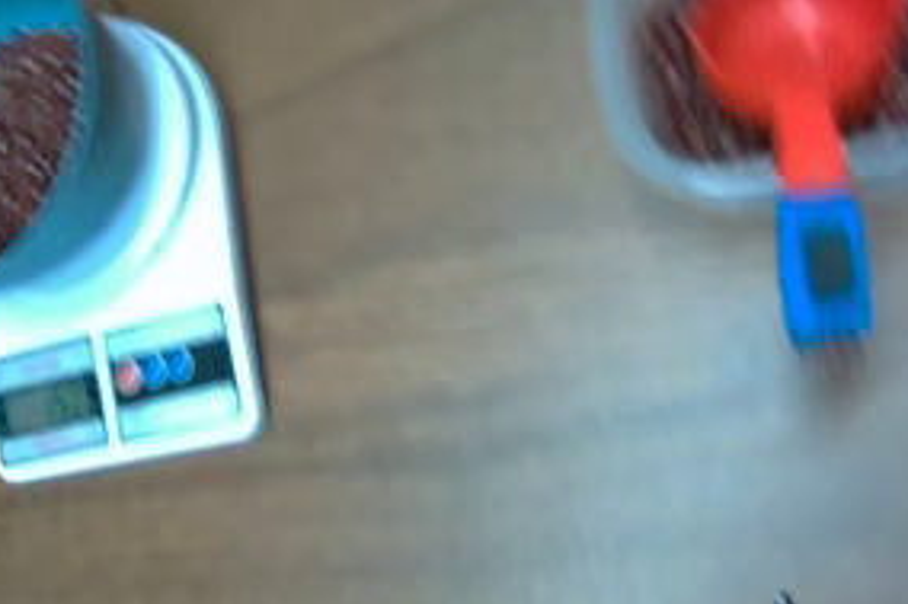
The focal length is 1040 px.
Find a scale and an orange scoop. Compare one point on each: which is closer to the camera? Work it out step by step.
Scale: at (116, 378), depth ≈ 49.5 cm
Orange scoop: at (800, 17), depth ≈ 35.8 cm
Comparison: 35.8 < 49.5
Answer: orange scoop
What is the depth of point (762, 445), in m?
0.386
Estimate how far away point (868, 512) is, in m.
0.368
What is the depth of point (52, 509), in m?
0.524
